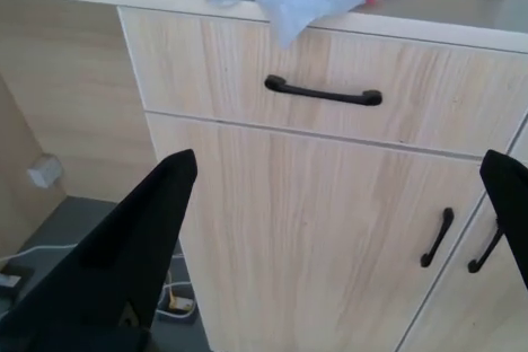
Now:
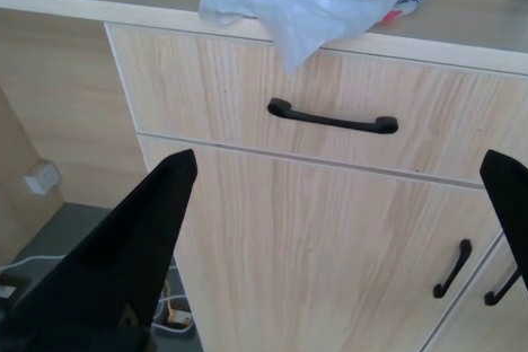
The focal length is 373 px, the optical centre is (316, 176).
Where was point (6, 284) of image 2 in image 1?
[11, 274]
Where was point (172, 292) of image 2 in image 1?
[174, 279]
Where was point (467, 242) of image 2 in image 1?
[449, 210]
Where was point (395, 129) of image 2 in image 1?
[380, 101]
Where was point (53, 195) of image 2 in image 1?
[56, 188]
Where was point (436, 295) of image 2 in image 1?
[422, 264]
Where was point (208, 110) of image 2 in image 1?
[210, 87]
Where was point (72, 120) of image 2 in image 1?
[75, 113]
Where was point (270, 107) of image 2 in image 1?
[267, 83]
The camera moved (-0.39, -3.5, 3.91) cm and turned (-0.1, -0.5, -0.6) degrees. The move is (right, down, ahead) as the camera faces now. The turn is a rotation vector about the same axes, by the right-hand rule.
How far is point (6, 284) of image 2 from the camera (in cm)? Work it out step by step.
In image 1: (11, 274)
Lens distortion: small
With the camera's turn undone = (11, 274) rotated by (0.1, 0.5, 0.6) degrees = (16, 269)
Shift in y = 269 - 284 = -15 px
Pixels from centre = 269 - 176 = 93 px
Depth = (focal length * move down - pixels from centre * move ahead) / shift = (373 * (-3.5) - 93 * 3.91) / (-15) = (-1305.5 - 363.63) / (-15) = -1669.13 / (-15) = 111.3 cm
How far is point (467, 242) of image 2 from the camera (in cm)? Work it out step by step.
In image 1: (449, 210)
Lens distortion: small
With the camera's turn undone = (449, 210) rotated by (0.1, 0.5, 0.6) degrees = (452, 211)
Shift in y = 211 - 242 = -31 px
Pixels from centre = 211 - 176 = 35 px
Depth = (focal length * move down - pixels from centre * move ahead) / shift = (373 * (-3.5) - 35 * 3.91) / (-31) = (-1305.5 - 136.85) / (-31) = -1442.35 / (-31) = 46.5 cm
